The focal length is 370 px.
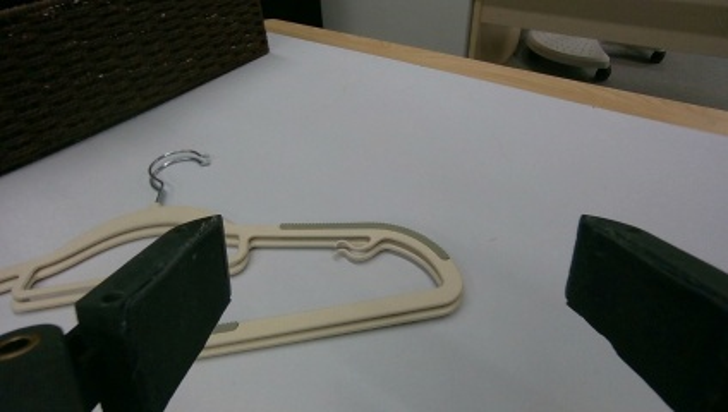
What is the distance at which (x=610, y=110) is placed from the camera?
0.399m

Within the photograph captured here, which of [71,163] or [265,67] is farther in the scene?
[265,67]

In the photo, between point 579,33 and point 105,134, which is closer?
point 105,134

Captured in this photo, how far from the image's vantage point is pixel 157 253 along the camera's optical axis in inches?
2.88

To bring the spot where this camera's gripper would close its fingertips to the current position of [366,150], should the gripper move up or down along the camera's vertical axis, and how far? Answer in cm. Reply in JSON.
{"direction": "up", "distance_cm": 5.8}

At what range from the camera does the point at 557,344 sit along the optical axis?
0.201m

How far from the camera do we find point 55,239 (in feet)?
0.943

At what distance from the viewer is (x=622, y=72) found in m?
1.650

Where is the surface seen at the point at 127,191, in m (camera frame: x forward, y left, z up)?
(0.325, 0.206, 0.012)

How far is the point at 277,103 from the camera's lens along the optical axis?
0.424 metres

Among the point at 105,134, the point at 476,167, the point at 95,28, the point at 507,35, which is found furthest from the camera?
the point at 507,35

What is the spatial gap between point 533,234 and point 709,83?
6.283 feet

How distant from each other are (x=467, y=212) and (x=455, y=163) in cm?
5.8

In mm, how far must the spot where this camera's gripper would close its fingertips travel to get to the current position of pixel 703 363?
72

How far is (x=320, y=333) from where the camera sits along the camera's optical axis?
21.2 centimetres

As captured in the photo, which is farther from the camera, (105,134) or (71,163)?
(105,134)

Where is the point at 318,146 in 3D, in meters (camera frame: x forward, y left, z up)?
(0.355, 0.043, 0.056)

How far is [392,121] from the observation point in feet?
1.244

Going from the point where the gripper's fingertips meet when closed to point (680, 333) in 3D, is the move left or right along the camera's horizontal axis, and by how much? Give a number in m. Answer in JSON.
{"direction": "right", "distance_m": 0.044}

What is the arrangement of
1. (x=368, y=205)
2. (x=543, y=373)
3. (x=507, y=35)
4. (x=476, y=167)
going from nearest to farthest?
(x=543, y=373)
(x=368, y=205)
(x=476, y=167)
(x=507, y=35)

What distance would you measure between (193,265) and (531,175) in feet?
0.940

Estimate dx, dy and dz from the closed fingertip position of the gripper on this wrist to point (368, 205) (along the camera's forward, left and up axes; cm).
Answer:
(18.0, 0.5, 0.7)

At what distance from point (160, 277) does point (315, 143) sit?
0.302 m

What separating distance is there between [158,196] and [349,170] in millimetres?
162

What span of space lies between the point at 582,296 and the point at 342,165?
264mm

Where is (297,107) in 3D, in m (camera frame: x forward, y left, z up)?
(0.415, 0.073, 0.109)

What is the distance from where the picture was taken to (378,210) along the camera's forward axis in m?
0.287
